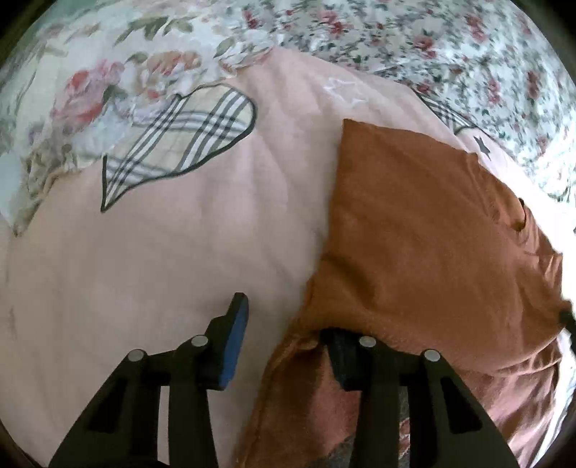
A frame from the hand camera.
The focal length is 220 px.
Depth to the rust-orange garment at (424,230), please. roughly 15.8 centimeters
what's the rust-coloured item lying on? a pink cover
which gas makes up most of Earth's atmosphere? nitrogen
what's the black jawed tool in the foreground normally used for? gripping and picking things up
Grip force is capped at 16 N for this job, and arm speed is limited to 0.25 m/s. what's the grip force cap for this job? The grip force is capped at 16 N.
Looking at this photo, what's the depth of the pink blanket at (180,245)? roughly 14.8 centimeters
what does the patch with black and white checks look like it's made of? woven fabric
